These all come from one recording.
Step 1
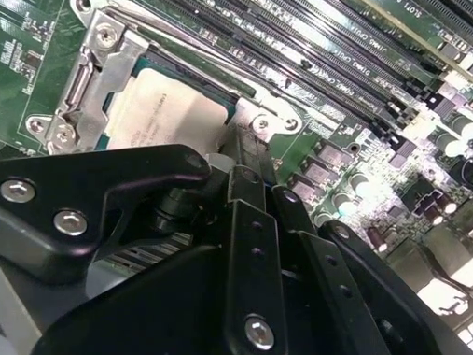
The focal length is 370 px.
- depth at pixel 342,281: 8.8 cm.
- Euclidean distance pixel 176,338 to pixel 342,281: 4.3 cm.
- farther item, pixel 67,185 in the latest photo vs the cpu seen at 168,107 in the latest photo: The cpu seen at 168,107 in the latest photo.
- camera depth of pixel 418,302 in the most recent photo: 10.3 cm.
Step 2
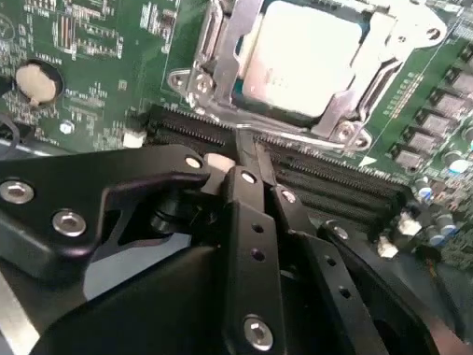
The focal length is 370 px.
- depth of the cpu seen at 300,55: 15.3 cm.
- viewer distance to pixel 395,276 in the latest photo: 10.9 cm.
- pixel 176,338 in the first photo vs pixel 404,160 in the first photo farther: Pixel 404,160 in the first photo.
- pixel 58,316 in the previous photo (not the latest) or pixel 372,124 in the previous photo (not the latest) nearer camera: Pixel 58,316 in the previous photo (not the latest).
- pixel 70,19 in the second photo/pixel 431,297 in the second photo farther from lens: Pixel 431,297 in the second photo.
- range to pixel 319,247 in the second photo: 9.8 cm.
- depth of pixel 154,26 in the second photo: 15.9 cm.
